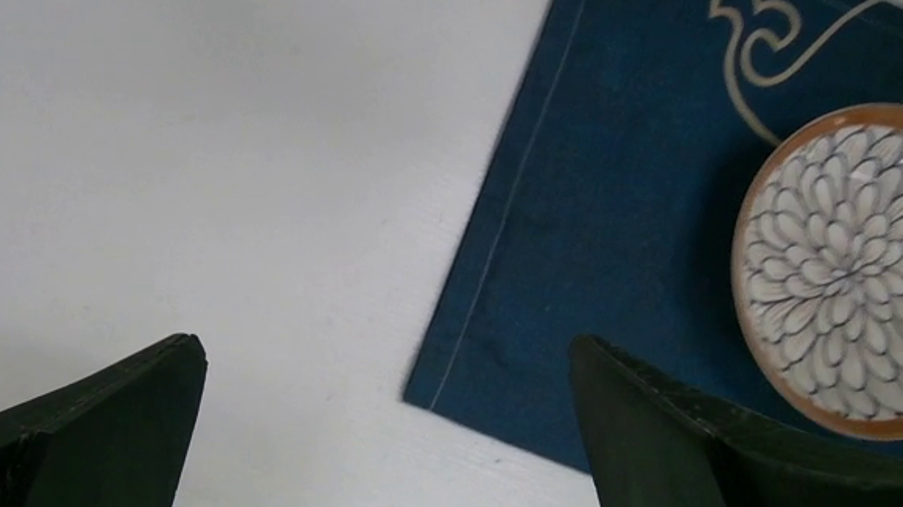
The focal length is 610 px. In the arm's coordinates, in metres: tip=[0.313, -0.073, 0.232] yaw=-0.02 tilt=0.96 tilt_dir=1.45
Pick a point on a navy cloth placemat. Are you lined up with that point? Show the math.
Navy cloth placemat: pixel (638, 138)
Going straight down, the gripper lands at: (351, 329)
Error right in the picture ≈ 0.183 m
Error up in the picture ≈ 0.119 m
Picture right, in the arm's axes = (cos(yaw), sin(yaw)) = (cos(-0.02), sin(-0.02)) = (1.000, -0.020)
Picture up, in the arm's axes = (-sin(yaw), cos(yaw)) = (0.020, 1.000)
Move = error right × picture right + error up × picture up = 0.183 × (1.000, -0.020) + 0.119 × (0.020, 1.000) = (0.185, 0.115) m
Target = tip + move = (0.313, -0.073) + (0.185, 0.115) = (0.498, 0.042) m
Distance to move = √(0.185² + 0.115²) = 0.218 m
Lined up (within 0.02 m)? 0.218 ≥ 0.02, so no
